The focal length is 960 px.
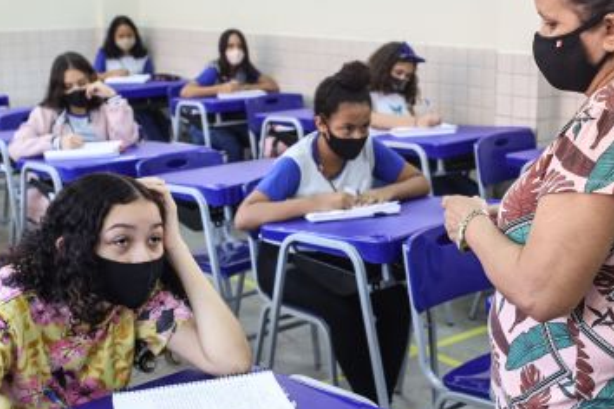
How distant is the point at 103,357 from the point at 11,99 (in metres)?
6.57

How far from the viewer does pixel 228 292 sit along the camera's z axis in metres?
3.75

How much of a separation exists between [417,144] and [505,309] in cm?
307

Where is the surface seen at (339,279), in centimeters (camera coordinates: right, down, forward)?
(10, 23, 287)

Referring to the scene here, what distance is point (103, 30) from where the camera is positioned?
830 centimetres

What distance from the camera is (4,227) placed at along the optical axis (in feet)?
20.3

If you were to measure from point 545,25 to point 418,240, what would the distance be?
111 cm

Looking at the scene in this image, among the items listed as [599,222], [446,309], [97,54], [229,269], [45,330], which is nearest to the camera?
[599,222]

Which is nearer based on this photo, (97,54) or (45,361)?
(45,361)

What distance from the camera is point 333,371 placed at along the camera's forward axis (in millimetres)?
3042

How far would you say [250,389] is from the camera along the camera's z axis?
1.69 m

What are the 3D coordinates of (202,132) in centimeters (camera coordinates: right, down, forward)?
(-67, -46, 624)

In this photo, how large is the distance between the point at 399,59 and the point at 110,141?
159 centimetres

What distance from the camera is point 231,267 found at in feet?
11.5

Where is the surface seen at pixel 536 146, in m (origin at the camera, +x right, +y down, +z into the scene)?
(1.17, -0.30, 4.84)

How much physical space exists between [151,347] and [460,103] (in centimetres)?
393

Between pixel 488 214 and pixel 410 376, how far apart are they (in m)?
2.33

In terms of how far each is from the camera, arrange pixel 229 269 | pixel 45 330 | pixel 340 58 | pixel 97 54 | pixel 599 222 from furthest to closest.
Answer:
pixel 97 54
pixel 340 58
pixel 229 269
pixel 45 330
pixel 599 222

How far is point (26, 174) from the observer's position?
4.41 meters

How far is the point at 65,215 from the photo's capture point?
5.82 feet

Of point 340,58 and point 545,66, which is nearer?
point 545,66

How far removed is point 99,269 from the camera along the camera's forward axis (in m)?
1.79

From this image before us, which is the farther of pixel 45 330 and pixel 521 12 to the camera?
pixel 521 12
